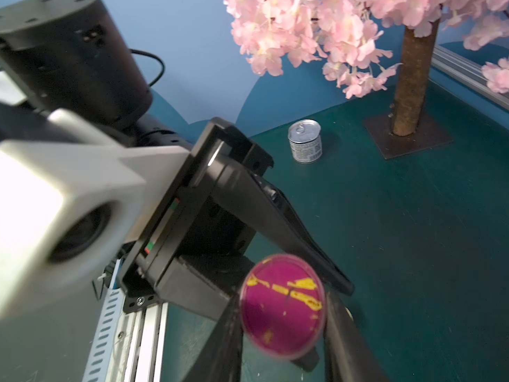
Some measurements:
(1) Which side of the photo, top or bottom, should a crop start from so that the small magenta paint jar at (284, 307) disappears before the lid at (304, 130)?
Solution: Bottom
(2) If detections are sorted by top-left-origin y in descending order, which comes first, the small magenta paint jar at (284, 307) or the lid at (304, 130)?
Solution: The small magenta paint jar
